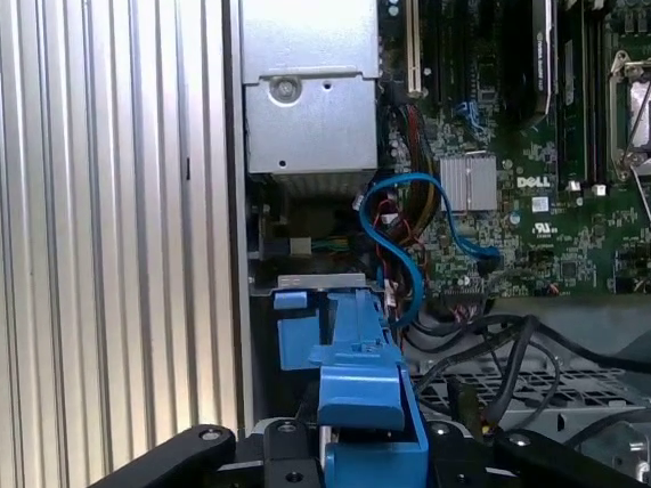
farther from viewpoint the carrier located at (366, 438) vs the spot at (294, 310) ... spot at (294, 310)
